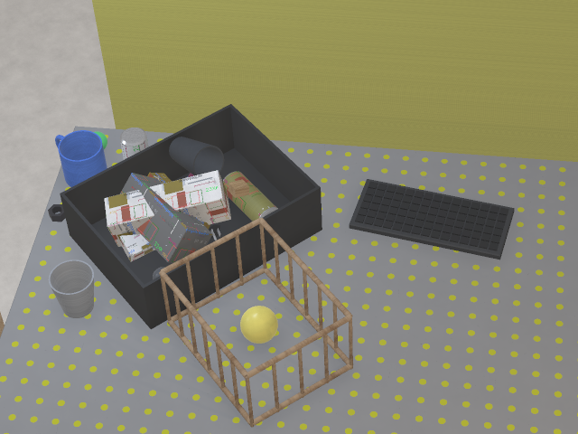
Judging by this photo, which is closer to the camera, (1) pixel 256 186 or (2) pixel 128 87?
(1) pixel 256 186

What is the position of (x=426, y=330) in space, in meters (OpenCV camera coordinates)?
(0.253, 0.208, 2.574)

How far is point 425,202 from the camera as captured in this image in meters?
2.77

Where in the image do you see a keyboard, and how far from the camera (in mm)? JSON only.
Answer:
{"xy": [433, 219], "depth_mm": 2737}

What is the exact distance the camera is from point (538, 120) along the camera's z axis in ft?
10.32

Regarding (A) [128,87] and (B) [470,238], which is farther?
(A) [128,87]

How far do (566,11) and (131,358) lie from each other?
1158 millimetres

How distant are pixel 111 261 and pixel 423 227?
60.7cm

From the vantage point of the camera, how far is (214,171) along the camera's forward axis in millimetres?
2643

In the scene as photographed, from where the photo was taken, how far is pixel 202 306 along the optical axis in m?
2.63

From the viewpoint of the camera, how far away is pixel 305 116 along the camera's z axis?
3241 mm

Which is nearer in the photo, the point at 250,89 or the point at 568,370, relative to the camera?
the point at 568,370

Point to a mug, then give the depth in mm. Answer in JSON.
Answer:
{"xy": [80, 155], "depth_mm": 2901}

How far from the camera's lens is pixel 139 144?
275.1cm

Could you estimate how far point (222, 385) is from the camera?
248.7 centimetres

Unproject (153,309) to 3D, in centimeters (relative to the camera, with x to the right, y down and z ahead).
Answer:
(-24.9, 17.0, 257.1)

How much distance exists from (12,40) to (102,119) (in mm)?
511

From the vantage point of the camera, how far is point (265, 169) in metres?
2.83

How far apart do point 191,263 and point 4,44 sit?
7.282 ft
